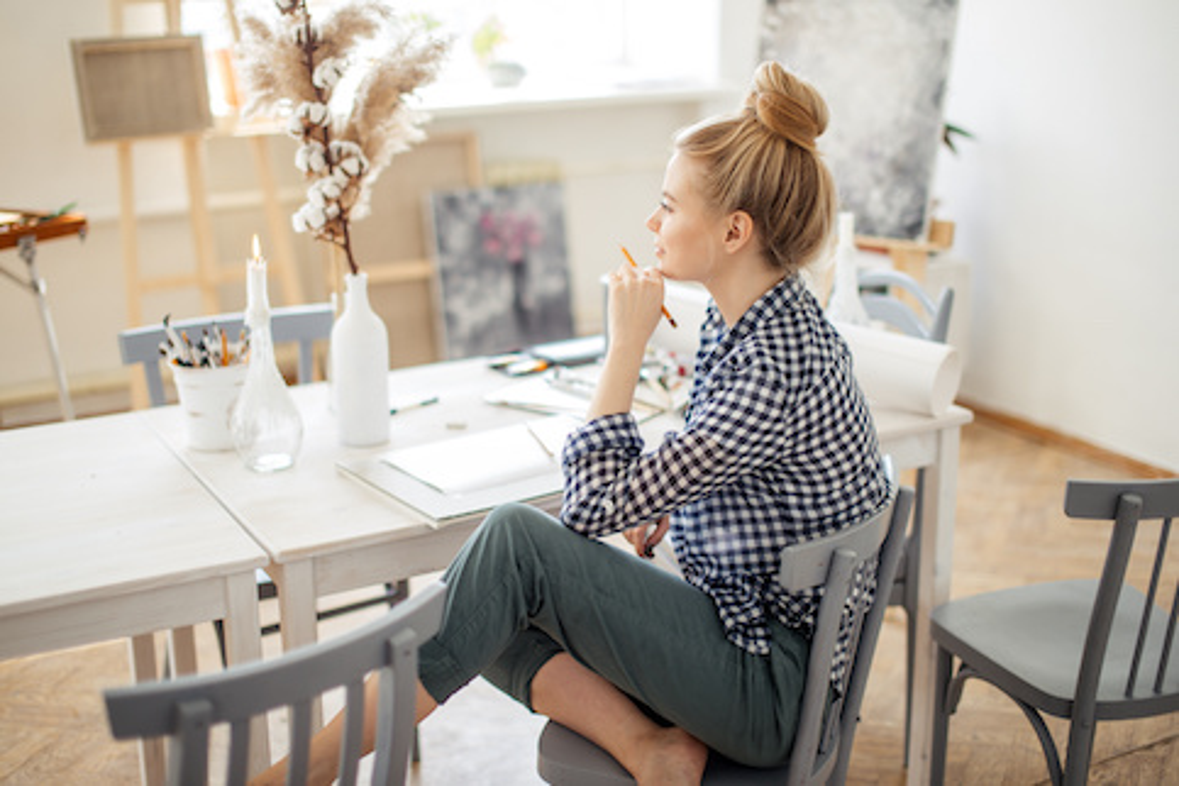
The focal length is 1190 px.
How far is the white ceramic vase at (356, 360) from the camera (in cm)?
182.5
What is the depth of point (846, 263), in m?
2.213
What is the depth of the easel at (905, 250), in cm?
386.5
